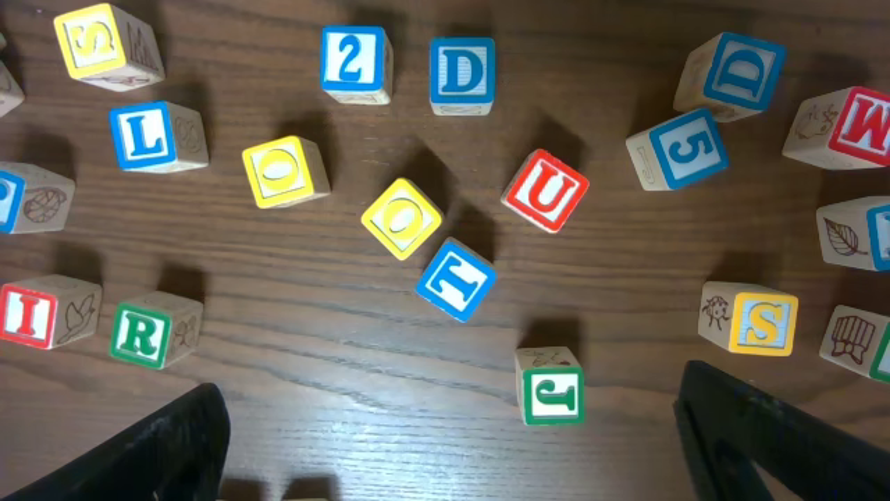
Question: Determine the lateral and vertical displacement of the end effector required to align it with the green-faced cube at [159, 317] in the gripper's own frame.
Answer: 14.4 cm to the left, 5.6 cm down

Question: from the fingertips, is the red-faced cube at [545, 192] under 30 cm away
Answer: yes

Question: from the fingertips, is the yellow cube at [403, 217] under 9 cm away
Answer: no

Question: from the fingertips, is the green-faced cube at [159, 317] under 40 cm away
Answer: yes

